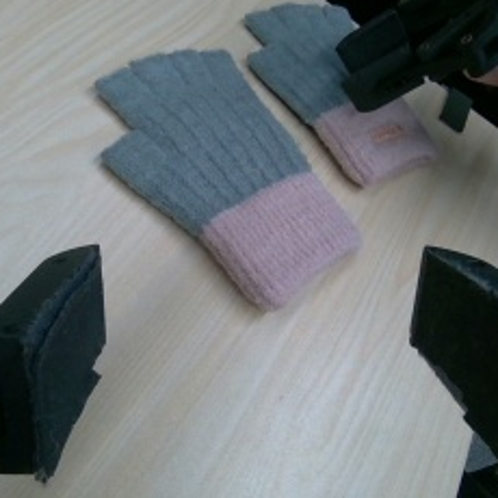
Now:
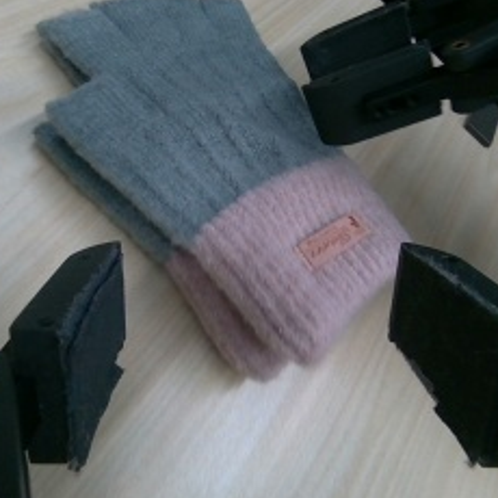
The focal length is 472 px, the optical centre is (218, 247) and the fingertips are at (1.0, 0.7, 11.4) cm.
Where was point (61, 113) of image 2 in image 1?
[111, 157]
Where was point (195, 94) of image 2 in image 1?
[202, 130]
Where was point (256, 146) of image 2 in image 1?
[246, 167]
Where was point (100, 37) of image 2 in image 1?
[134, 92]
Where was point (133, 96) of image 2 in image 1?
[157, 139]
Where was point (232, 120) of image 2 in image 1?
[229, 149]
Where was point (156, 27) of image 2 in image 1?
[171, 81]
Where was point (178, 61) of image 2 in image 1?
[188, 106]
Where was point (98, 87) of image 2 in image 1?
[133, 135]
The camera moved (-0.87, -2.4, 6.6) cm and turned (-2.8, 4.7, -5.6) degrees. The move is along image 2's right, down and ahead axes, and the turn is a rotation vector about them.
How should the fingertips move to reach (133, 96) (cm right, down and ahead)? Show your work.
Match in image 1: (157, 139)
Lens distortion: small
Corrected for the turn = (157, 139) rotated by (2.8, -4.7, 5.6) degrees = (128, 105)
Parallax in y = 105 − 96 = 9 px, too small to triangulate
Depth ≈ 17.9 cm
Right of the camera = (x − centre x) × depth ÷ focal length = (133 − 218) × 17.9 ÷ 472 = -3.2 cm
Down from the camera = (y − centre y) × depth ÷ focal length = (96 − 247) × 17.9 ÷ 472 = -5.7 cm
Offset = (right, down, depth) − fingertips = (-3.2, -5.7, 17.9) − (1.0, 0.7, 11.4) = (-4.2, -6.4, 6.5) cm
Between the fingers? no
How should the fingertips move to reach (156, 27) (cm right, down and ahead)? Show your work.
Match in image 1: (171, 81)
Lens distortion: too large to triangulate
Depth ≈ 19.9 cm
Right of the camera = (x − centre x) × depth ÷ focal length = (156 − 218) × 19.9 ÷ 472 = -2.6 cm
Down from the camera = (y − centre y) × depth ÷ focal length = (27 − 247) × 19.9 ÷ 472 = -9.3 cm
Offset = (right, down, depth) − fingertips = (-2.6, -9.3, 19.9) − (1.0, 0.7, 11.4) = (-3.6, -10.0, 8.5) cm
Between the fingers? no
